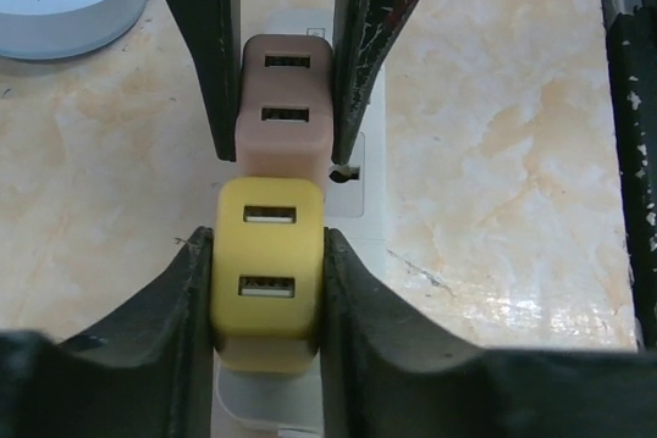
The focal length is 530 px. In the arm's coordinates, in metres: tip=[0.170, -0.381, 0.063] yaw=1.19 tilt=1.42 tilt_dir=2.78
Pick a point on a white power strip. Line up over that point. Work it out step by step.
White power strip: pixel (272, 403)
Where the gripper would land: (268, 243)
Error right in the image ≈ -0.005 m
Error up in the image ≈ -0.036 m
Image right, in the arm's axes = (cos(yaw), sin(yaw)) = (cos(1.19), sin(1.19)) = (0.372, 0.928)
Image up, in the arm's axes = (-sin(yaw), cos(yaw)) = (-0.928, 0.372)
Move = error right · image right + error up · image up = -0.005 · (0.372, 0.928) + (-0.036) · (-0.928, 0.372) = (0.032, -0.018) m
Target = tip + move = (0.170, -0.381) + (0.032, -0.018) = (0.202, -0.399) m
Distance to move = √(0.032² + (-0.018)²) = 0.037 m
Lined up before moving (within 0.02 m)? 0.037 ≥ 0.02, so no
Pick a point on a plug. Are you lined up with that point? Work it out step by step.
Plug: pixel (283, 126)
Where the gripper would land: (268, 243)
Error right in the image ≈ 0.009 m
Error up in the image ≈ 0.019 m
Image right, in the arm's axes = (cos(yaw), sin(yaw)) = (cos(1.19), sin(1.19)) = (0.372, 0.928)
Image up, in the arm's axes = (-sin(yaw), cos(yaw)) = (-0.928, 0.372)
Move = error right · image right + error up · image up = 0.009 · (0.372, 0.928) + 0.019 · (-0.928, 0.372) = (-0.014, 0.015) m
Target = tip + move = (0.170, -0.381) + (-0.014, 0.015) = (0.156, -0.366) m
Distance to move = √((-0.014)² + 0.015²) = 0.021 m
Lined up (within 0.02 m)? 0.021 ≥ 0.02, so no
